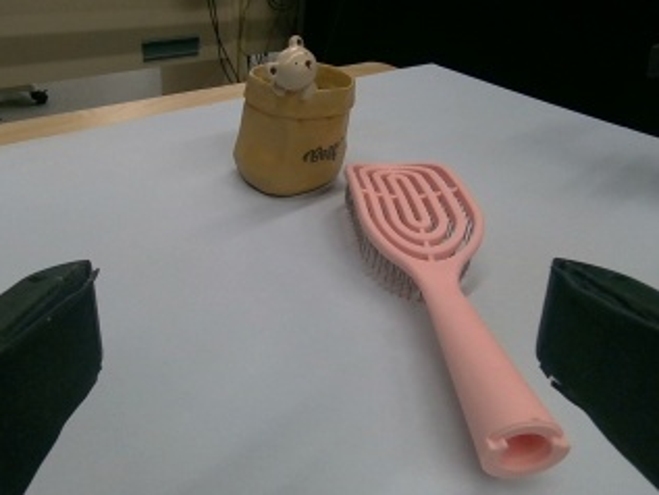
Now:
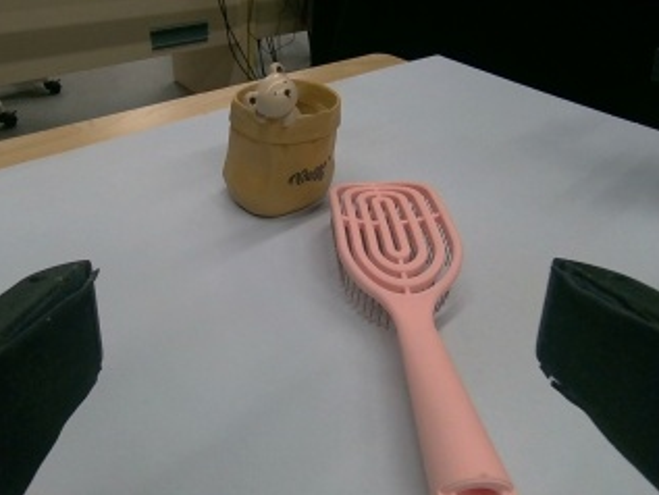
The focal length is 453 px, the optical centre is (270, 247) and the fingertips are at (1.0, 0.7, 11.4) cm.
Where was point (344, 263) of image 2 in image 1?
[366, 232]
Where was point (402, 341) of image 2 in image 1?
[429, 305]
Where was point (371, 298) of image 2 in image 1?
[393, 267]
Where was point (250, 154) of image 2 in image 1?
[265, 130]
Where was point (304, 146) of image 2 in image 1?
[320, 122]
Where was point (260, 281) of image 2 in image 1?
[277, 255]
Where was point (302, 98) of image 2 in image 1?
[317, 77]
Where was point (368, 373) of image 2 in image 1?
[395, 339]
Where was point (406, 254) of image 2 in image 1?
[427, 224]
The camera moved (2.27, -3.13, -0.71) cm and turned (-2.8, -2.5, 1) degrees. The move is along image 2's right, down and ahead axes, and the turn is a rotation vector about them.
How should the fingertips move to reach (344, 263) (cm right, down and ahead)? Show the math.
In image 1: (366, 232)
Lens distortion: small
Corrected for the turn = (366, 232) rotated by (2.8, 2.5, -1) degrees = (387, 208)
Disparity in y = 208 - 263 = -55 px
Pixels from centre = 208 - 247 = -39 px
Depth = (focal length * move down - pixels from centre * move ahead) / disparity = (453 * (-3.13) - (-39) * (-0.71)) / (-55) = (-1417.89 - 27.69) / (-55) = -1445.58 / (-55) = 26.3 cm
Right of the camera = (x - centre x) * depth / focal length = (344 - 270) * 26.3 / 453 = 4.3 cm
Down from the camera = (y - centre y) * depth / focal length = (263 - 247) * 26.3 / 453 = 0.9 cm
From the fingertips = (right, down, depth) - fingertips = (4.3, 0.9, 26.3) - (1.0, 0.7, 11.4) = (3.3, 0.2, 14.9) cm
Between the fingers? no
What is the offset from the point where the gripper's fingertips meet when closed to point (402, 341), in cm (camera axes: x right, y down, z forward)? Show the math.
In image 1: (429, 305)
Lens distortion: small
Corrected for the turn = (429, 305) rotated by (2.8, 2.5, -1) degrees = (452, 280)
Disparity in y = 280 - 341 = -61 px
Pixels from centre = 280 - 247 = 33 px
Depth = (focal length * move down - pixels from centre * move ahead) / disparity = (453 * (-3.13) - 33 * (-0.71)) / (-61) = (-1417.89 - (-23.43)) / (-61) = -1394.46 / (-61) = 22.9 cm
Right of the camera = (x - centre x) * depth / focal length = (402 - 270) * 22.9 / 453 = 6.7 cm
Down from the camera = (y - centre y) * depth / focal length = (341 - 247) * 22.9 / 453 = 4.8 cm
From the fingertips = (right, down, depth) - fingertips = (6.7, 4.8, 22.9) - (1.0, 0.7, 11.4) = (5.7, 4.1, 11.5) cm
Between the fingers? no
